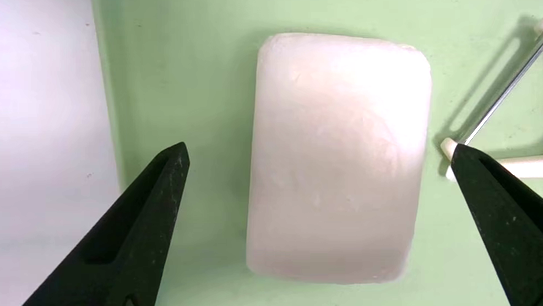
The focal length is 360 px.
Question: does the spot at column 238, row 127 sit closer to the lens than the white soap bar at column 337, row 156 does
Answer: no

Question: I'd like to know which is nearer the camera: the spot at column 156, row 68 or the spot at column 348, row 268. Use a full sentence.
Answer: Of the spot at column 156, row 68 and the spot at column 348, row 268, the camera is closer to the spot at column 348, row 268.

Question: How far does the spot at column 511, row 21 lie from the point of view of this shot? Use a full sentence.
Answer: The distance from the camera to the spot at column 511, row 21 comes out to 13.8 cm.

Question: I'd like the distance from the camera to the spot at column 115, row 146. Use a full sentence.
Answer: The estimated depth of the spot at column 115, row 146 from the camera is 15.4 cm.

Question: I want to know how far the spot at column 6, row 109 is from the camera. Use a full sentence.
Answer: The camera depth at the spot at column 6, row 109 is 15.6 cm.

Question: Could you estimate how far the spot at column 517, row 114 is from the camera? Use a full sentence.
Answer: In camera coordinates, the spot at column 517, row 114 has a depth of 14.1 cm.

